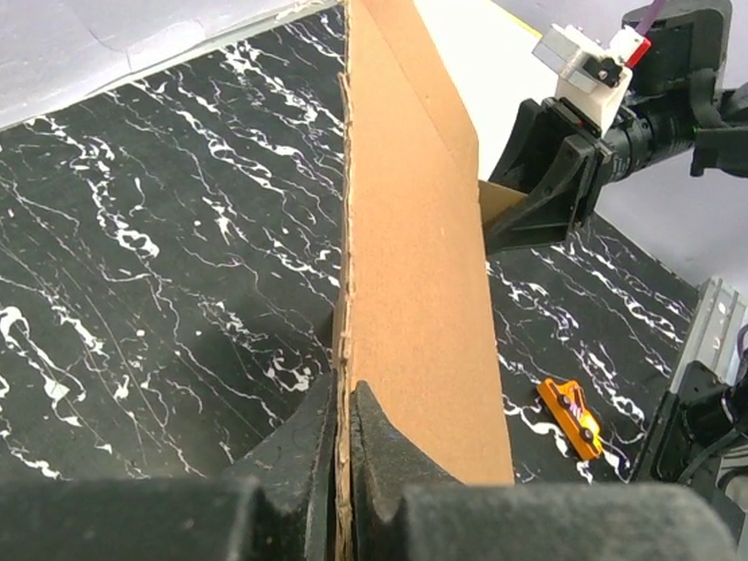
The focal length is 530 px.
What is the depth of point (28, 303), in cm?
43.6
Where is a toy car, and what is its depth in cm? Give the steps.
Pixel: (563, 397)
Edges: (557, 384), (593, 457)
Size in the image = sqrt((593 - 557)**2 + (457 - 384)**2) = 81 px
True size ~ 8.2 cm
Distance from the camera = focal length * true size / size in the image = 530 * 8.2 / 81 = 53.7 cm
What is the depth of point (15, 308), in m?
0.431
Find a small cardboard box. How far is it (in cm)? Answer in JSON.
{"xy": [412, 326], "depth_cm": 21.0}
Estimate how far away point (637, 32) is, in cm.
37.8
